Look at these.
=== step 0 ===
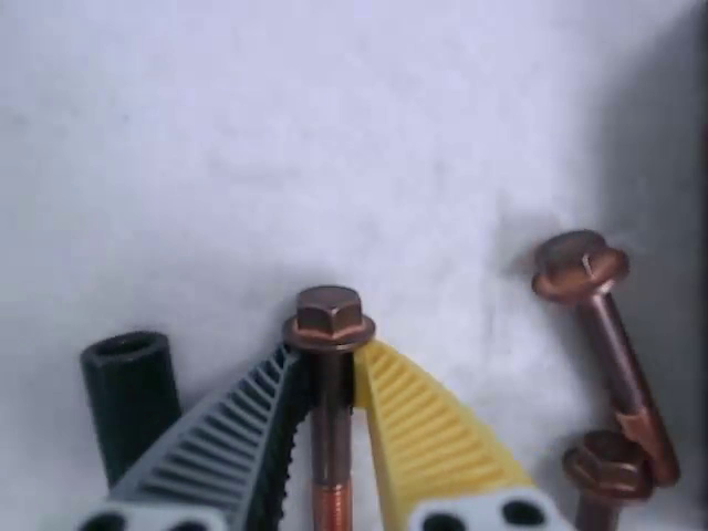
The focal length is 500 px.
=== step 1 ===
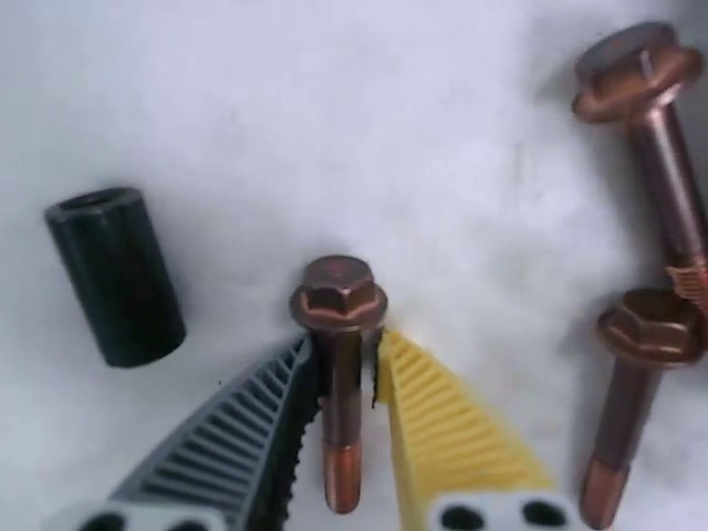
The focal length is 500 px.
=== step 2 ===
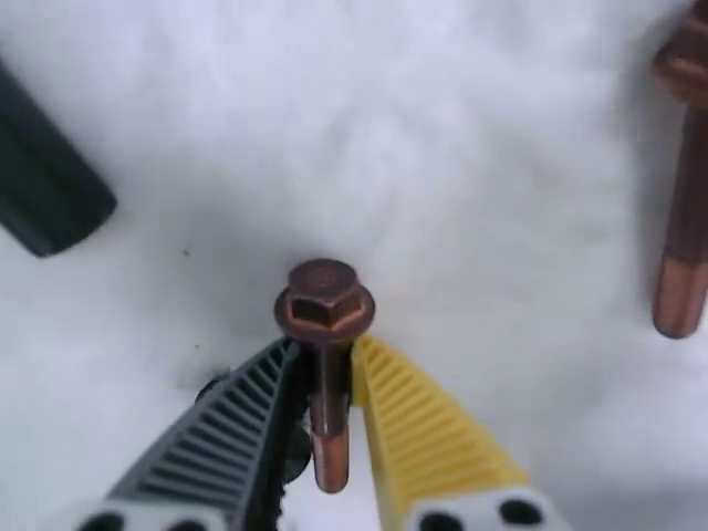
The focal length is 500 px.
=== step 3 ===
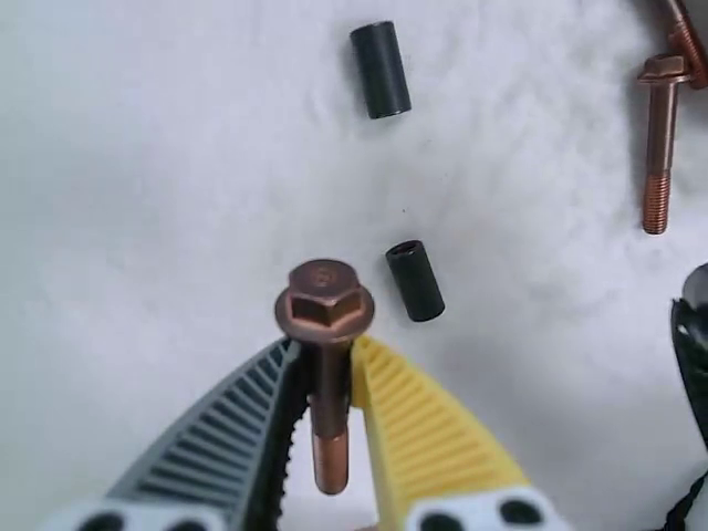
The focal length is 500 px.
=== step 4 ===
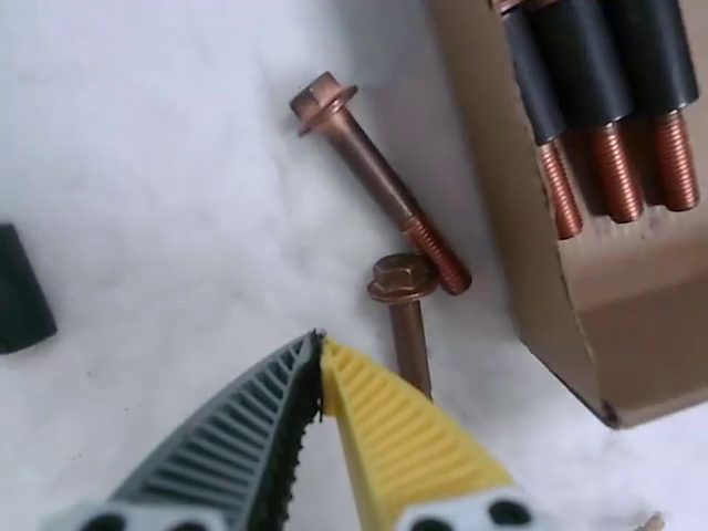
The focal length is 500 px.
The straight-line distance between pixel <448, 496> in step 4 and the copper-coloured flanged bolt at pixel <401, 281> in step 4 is 8.4 cm.
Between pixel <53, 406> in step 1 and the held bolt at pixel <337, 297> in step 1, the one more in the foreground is the held bolt at pixel <337, 297> in step 1.
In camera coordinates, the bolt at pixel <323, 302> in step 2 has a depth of 10.1 cm.
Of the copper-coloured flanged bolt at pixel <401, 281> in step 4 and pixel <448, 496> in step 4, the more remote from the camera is the copper-coloured flanged bolt at pixel <401, 281> in step 4.
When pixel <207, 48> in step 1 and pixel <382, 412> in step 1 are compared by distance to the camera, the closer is pixel <207, 48> in step 1.
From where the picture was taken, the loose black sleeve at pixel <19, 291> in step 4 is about 15.2 cm away.
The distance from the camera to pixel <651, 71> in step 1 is 8.6 cm.
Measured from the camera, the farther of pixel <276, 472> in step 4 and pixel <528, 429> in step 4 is pixel <528, 429> in step 4.
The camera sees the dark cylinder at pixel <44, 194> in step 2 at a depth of 9.5 cm.
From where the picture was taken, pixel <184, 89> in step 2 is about 9.7 cm away.
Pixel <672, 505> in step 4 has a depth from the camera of 18.3 cm.
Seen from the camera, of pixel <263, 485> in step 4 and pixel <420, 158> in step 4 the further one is pixel <420, 158> in step 4.
